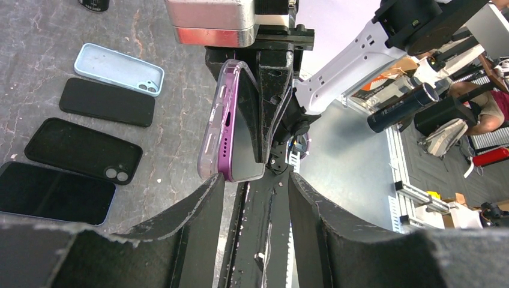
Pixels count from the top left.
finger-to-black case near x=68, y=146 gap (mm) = 397
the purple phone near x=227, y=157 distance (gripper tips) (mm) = 20
